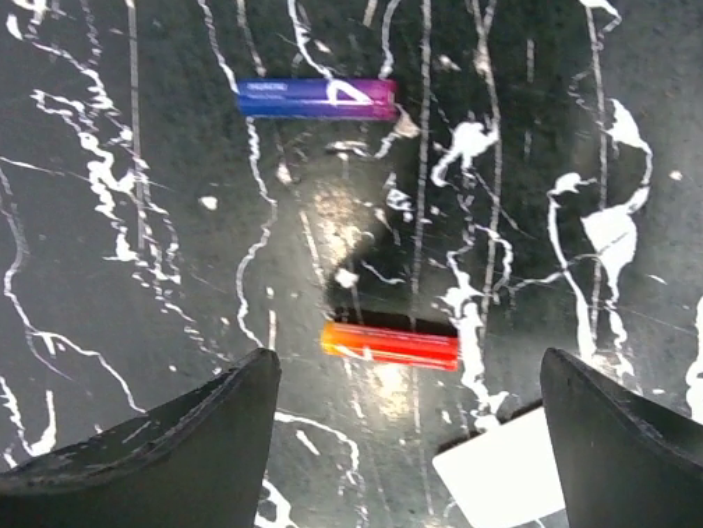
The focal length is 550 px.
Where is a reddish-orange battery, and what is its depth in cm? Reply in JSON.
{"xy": [380, 345], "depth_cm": 16.9}
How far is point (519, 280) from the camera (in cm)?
16.3
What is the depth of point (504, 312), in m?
0.167
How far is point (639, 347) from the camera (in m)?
0.165
